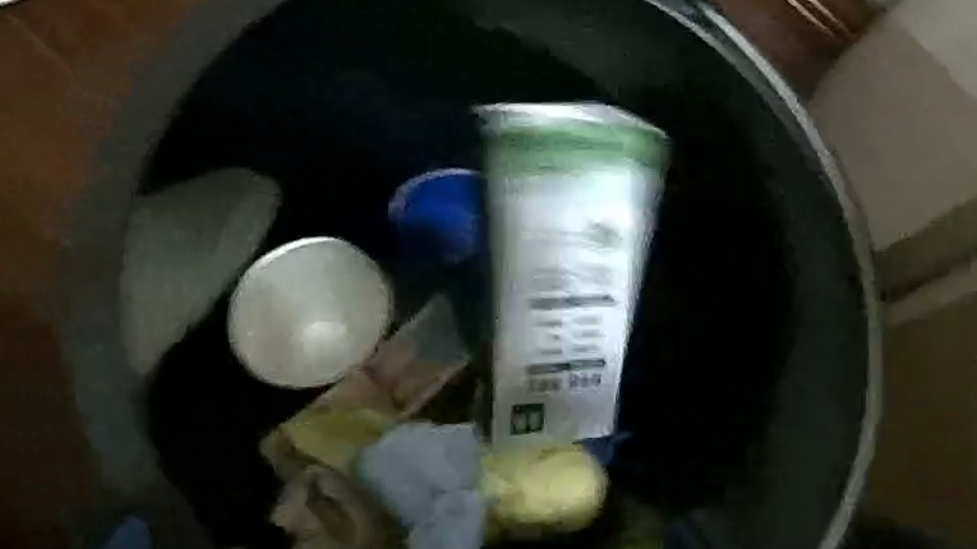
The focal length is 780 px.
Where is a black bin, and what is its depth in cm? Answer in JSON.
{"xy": [816, 166], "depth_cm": 23.0}
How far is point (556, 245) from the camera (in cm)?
27.2
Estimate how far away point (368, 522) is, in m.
0.29
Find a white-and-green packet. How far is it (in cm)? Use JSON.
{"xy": [567, 275], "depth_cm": 27.6}
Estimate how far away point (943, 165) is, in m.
0.47
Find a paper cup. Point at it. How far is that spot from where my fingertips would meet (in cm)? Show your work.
Where the fingertips would meet: pixel (395, 518), depth ~ 13.1 cm
Paper cup: pixel (312, 313), depth ~ 35.1 cm
Forward = object depth - fingertip depth = 35.1 - 13.1 = 22.0 cm
Right of the fingertips ~ -3.8 cm
Down from the fingertips ~ -3.5 cm
Straight-line distance = sqrt(forward**2 + right**2 + down**2) = sqrt(22.0**2 + (-3.8)**2 + (-3.5)**2) = 22.6 cm
